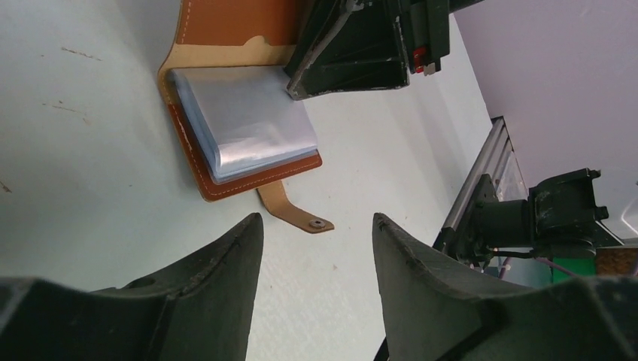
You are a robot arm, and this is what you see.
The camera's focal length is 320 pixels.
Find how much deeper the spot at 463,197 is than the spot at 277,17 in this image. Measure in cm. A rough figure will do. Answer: 26 cm.
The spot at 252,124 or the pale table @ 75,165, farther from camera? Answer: The spot at 252,124.
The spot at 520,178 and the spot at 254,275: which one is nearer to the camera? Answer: The spot at 254,275.
